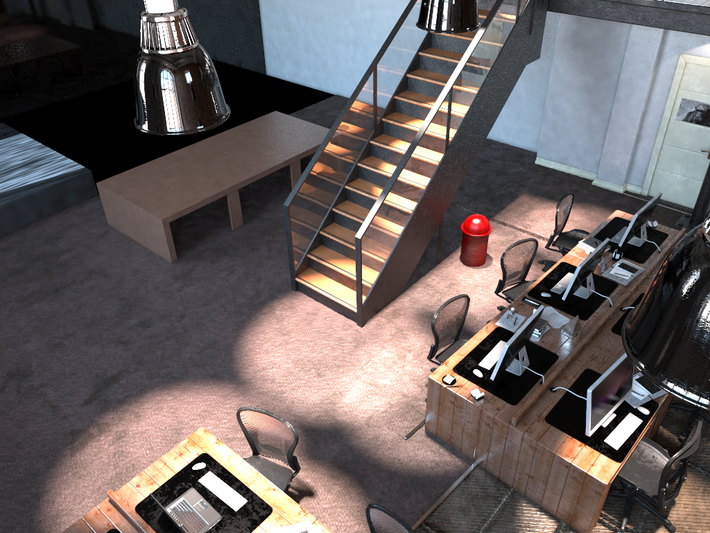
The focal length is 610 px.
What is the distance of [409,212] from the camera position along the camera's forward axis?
738cm

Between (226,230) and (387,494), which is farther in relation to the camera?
(226,230)

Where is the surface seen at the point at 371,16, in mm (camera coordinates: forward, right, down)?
(12408, 329, -5044)

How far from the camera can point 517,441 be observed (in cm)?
528

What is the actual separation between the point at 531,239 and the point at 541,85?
4.77 m

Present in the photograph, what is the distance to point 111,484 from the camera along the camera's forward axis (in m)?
5.72

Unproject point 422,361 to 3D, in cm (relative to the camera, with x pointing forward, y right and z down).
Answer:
(695, 76, 108)

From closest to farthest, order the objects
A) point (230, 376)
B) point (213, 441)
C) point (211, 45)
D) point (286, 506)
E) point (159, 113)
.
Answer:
point (159, 113) < point (286, 506) < point (213, 441) < point (230, 376) < point (211, 45)

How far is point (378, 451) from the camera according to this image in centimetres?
596

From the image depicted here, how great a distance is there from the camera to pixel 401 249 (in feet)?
24.7

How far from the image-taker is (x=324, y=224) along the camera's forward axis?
8.03 meters

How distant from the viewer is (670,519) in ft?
17.5

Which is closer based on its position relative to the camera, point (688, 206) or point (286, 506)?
point (286, 506)

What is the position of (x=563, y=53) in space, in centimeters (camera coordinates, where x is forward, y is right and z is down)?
(982, 333, -339)

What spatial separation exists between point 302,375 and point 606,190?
625 cm

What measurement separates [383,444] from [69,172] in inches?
280

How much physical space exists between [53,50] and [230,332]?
287 inches

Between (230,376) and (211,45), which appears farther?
(211,45)

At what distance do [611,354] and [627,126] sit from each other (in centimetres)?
497

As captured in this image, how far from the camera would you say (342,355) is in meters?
7.06

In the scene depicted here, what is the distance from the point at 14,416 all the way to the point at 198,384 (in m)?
1.89

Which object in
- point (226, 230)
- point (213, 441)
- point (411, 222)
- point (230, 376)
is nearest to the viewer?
point (213, 441)

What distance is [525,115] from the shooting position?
11.2m
